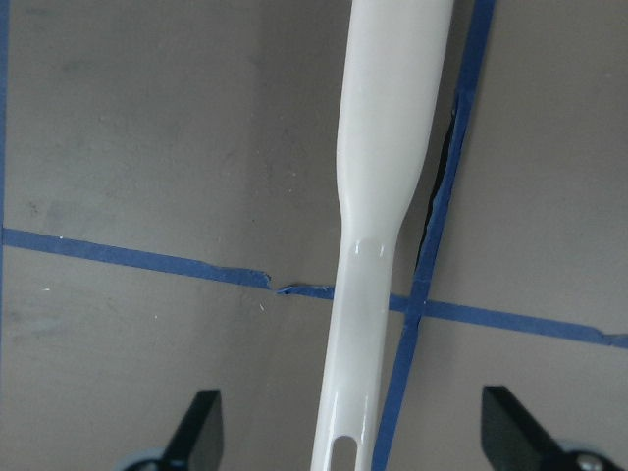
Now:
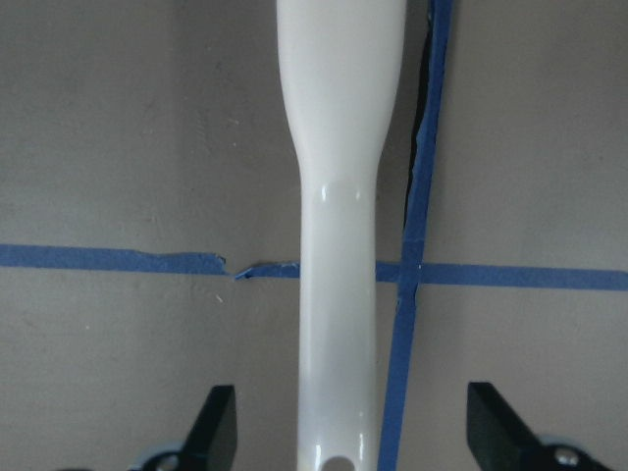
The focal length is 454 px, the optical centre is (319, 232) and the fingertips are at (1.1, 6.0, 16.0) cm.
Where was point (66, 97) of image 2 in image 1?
[167, 141]
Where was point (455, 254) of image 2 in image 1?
[455, 296]
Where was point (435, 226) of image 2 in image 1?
[440, 271]
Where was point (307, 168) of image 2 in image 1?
[347, 226]
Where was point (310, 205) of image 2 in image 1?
[346, 254]
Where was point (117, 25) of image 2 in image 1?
[213, 93]
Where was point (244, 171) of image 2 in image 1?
[295, 211]
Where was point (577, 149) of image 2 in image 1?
[562, 225]
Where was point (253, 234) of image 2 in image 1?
[295, 260]
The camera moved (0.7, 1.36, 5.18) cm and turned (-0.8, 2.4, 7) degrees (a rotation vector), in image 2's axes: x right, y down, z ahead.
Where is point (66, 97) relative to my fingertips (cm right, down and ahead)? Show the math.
Match in image 1: (167, 141)
Lens distortion: small
Corrected for the turn = (167, 141) rotated by (0.8, -2.4, -7) degrees = (135, 154)
Shift in x = 135 − 66 = 69 px
Pixels from centre = 135 − 319 = -184 px
Depth = (focal length × move right − pixels from centre × move ahead) ÷ shift = (454 × 0.7 − (-184) × 5.18) ÷ 69 = (317.8 − (-953.12)) ÷ 69 = 1270.92 ÷ 69 = 18.4 cm
Right of the camera = (x − centre x) × depth ÷ focal length = (66 − 319) × 18.4 ÷ 454 = -10.3 cm
Down from the camera = (y − centre y) × depth ÷ focal length = (97 − 232) × 18.4 ÷ 454 = -5.5 cm
Offset = (right, down, depth) − fingertips = (-10.3, -5.5, 18.4) − (1.1, 6.0, 16.0) = (-11.4, -11.5, 2.4) cm
Would closing now pinch that exact spot? no
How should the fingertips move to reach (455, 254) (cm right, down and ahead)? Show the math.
Match in image 1: (455, 296)
Lens distortion: small
Corrected for the turn = (455, 296) rotated by (0.8, -2.4, -7) degrees = (441, 273)
Shift in y = 273 − 254 = 19 px
Pixels from centre = 273 − 232 = 41 px
Depth = (focal length × move down − pixels from centre × move ahead) ÷ shift = (454 × 1.36 − 41 × 5.18) ÷ 19 = (617.44 − 212.38) ÷ 19 = 405.06 ÷ 19 = 21.3 cm
Right of the camera = (x − centre x) × depth ÷ focal length = (455 − 319) × 21.3 ÷ 454 = 6.4 cm
Down from the camera = (y − centre y) × depth ÷ focal length = (254 − 232) × 21.3 ÷ 454 = 1.0 cm
Offset = (right, down, depth) − fingertips = (6.4, 1.0, 21.3) − (1.1, 6.0, 16.0) = (5.3, -5.0, 5.3) cm
Would closing now pinch that exact spot? no
